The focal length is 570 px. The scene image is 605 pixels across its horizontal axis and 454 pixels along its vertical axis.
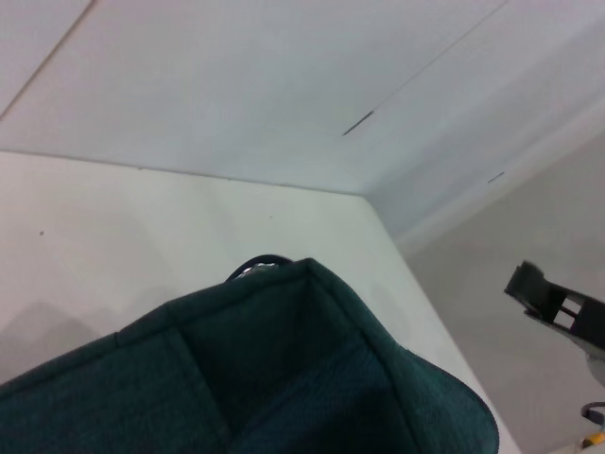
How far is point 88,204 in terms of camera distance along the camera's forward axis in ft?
1.418

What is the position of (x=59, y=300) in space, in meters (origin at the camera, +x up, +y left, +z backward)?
(-0.044, 0.149, -0.364)

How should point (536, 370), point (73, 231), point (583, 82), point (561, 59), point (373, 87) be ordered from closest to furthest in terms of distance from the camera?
1. point (73, 231)
2. point (373, 87)
3. point (561, 59)
4. point (583, 82)
5. point (536, 370)

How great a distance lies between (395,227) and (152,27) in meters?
0.896

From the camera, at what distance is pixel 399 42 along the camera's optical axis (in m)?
0.529

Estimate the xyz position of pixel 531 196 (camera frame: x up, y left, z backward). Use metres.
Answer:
(0.082, -0.576, -1.423)

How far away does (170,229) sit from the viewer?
49.1 cm

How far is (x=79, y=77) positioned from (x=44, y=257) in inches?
4.66

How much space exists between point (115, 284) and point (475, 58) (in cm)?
46.1

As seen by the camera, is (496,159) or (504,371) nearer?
(496,159)

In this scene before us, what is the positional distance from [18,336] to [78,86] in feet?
0.536

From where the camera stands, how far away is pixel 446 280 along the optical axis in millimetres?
1520

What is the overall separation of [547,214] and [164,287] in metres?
1.200

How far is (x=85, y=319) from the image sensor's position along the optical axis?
0.370m

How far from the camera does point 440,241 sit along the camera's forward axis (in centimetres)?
152.5

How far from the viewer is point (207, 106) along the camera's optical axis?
0.471 m

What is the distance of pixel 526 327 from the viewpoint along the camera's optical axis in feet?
4.676

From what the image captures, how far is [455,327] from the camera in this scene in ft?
4.962

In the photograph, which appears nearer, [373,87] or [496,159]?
[373,87]

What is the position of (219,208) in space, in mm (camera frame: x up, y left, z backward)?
(21, 76, -571)

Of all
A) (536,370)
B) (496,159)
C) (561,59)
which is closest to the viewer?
(561,59)

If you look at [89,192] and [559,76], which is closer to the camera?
[89,192]

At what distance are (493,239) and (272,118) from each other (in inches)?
42.00
